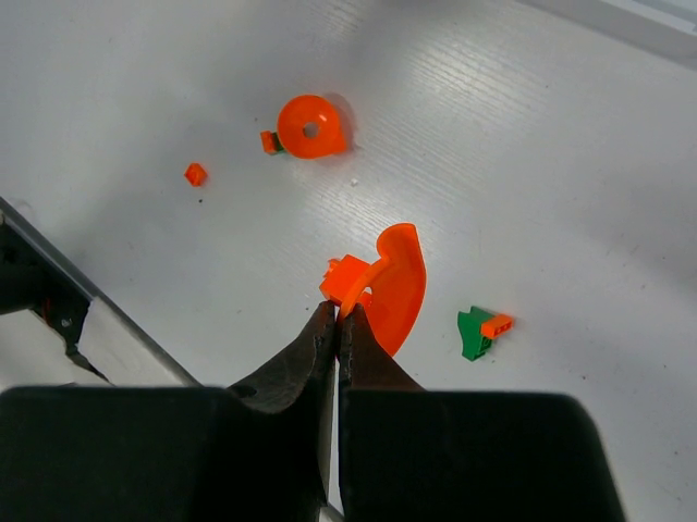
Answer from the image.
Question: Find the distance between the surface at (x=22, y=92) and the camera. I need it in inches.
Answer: 20 inches

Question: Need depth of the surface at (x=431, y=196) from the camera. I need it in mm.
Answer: 308 millimeters

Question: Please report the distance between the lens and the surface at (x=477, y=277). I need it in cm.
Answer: 30 centimeters

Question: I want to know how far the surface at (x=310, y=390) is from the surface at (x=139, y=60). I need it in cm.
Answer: 45 centimeters

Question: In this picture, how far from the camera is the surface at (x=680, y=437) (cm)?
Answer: 26 centimeters

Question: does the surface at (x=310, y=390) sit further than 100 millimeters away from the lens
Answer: no

